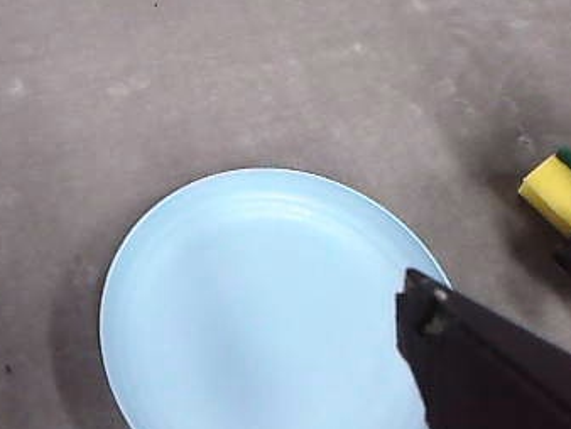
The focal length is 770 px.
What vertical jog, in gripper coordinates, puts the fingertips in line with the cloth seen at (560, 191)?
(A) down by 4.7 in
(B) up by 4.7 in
A
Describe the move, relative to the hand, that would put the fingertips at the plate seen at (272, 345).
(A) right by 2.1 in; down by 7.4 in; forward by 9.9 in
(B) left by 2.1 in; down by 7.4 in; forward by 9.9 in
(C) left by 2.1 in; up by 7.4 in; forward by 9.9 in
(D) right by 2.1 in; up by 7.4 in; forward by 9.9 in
A
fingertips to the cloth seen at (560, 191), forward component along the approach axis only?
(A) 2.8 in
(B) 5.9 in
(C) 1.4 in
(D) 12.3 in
D
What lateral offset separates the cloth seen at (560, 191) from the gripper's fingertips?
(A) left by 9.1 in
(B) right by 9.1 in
B
